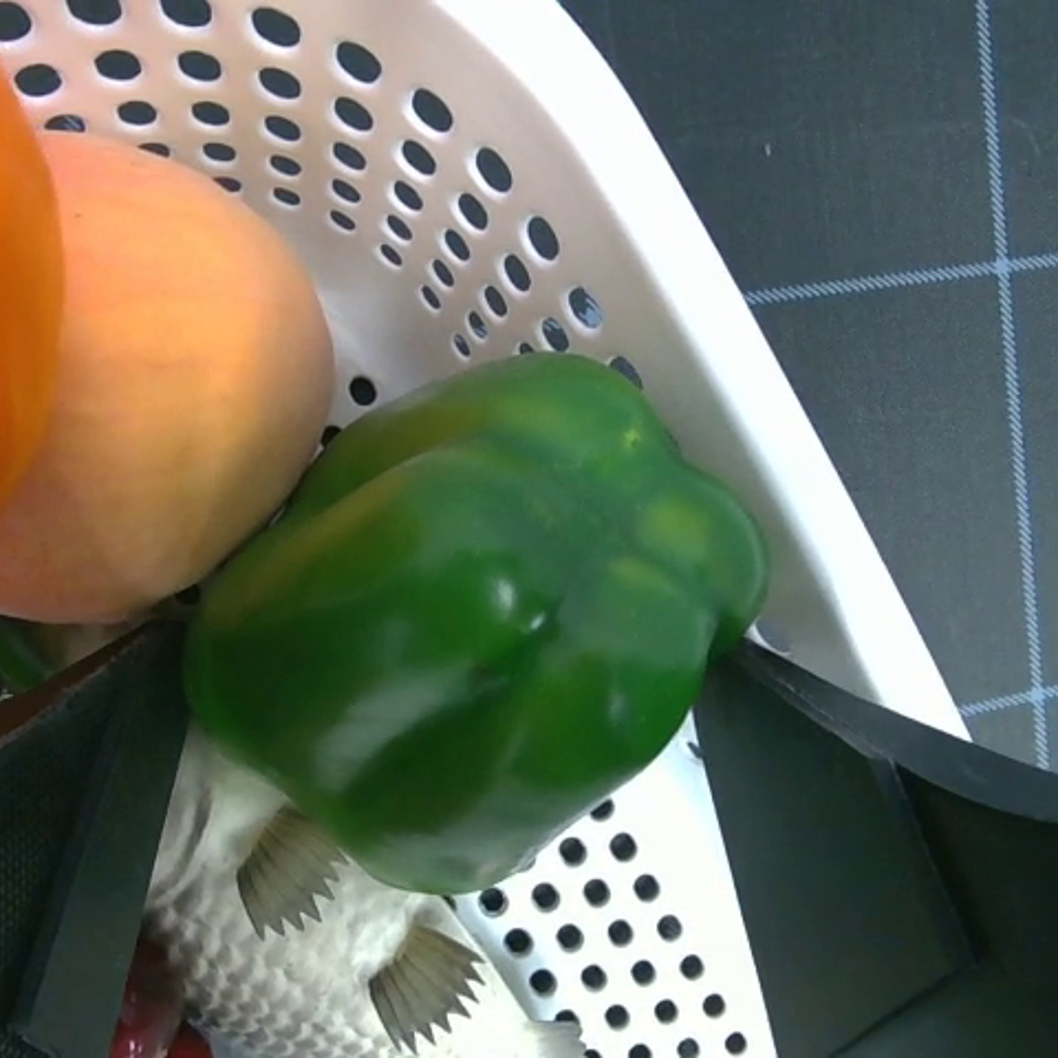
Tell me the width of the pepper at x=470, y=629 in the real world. 3 in, roughly.
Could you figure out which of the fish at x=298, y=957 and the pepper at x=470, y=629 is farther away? My answer is the fish.
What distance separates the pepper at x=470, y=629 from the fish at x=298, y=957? Around 3 in.
